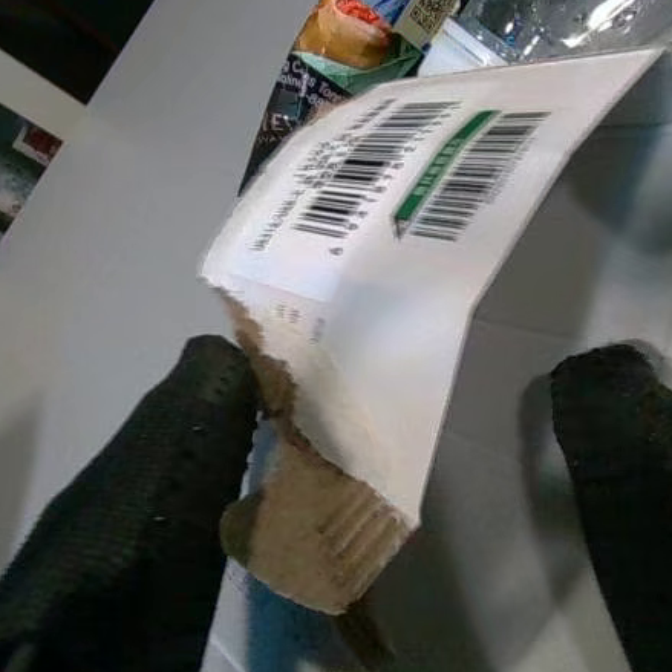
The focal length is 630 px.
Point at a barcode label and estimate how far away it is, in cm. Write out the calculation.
Position in the image: (470, 184)
Edges: (432, 237), (522, 112)
Apparent size = sqrt((522 - 432)^2 + (237 - 112)^2) = 154 px
Actual size ≈ 2.3 cm
Distance from the camera = focal length * actual size / apparent size = 630 * 2.3 / 154 = 9.4 cm
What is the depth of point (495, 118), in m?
0.096
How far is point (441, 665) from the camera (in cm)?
9.7
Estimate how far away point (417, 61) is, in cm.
15.4
